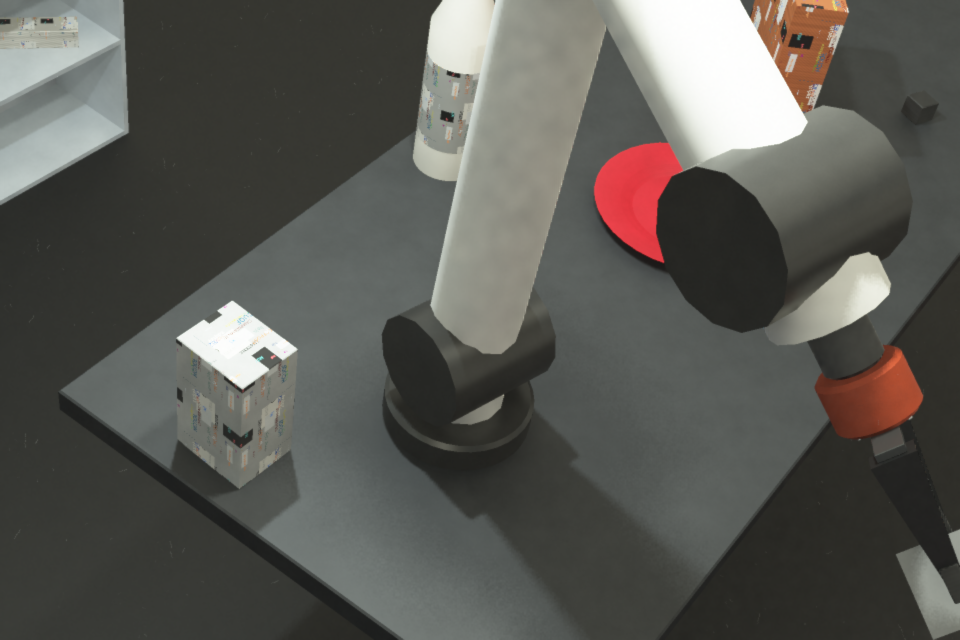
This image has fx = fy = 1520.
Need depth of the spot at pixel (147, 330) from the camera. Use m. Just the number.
1.5
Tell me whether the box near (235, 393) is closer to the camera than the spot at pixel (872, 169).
no
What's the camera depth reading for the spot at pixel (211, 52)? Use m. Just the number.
3.0
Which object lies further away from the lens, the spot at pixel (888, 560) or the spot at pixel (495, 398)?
spot at pixel (888, 560)
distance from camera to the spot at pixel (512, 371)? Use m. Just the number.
1.4
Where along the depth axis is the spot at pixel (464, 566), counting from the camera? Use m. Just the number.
1.4
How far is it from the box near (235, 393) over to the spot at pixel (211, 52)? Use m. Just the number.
1.9
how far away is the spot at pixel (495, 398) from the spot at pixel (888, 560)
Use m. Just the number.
1.2
